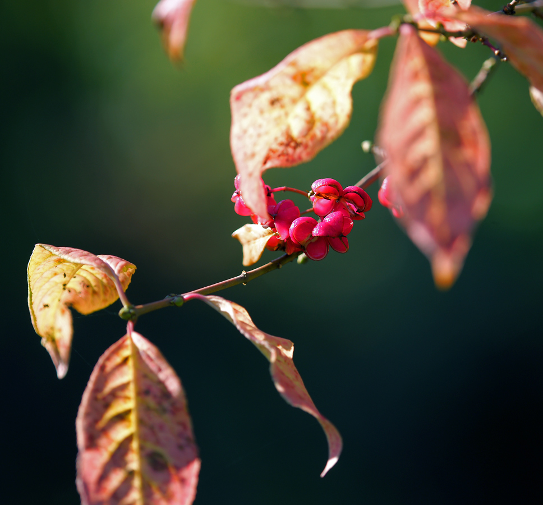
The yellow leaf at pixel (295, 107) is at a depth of 0.155 meters.
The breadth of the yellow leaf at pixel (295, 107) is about 0.024 meters.
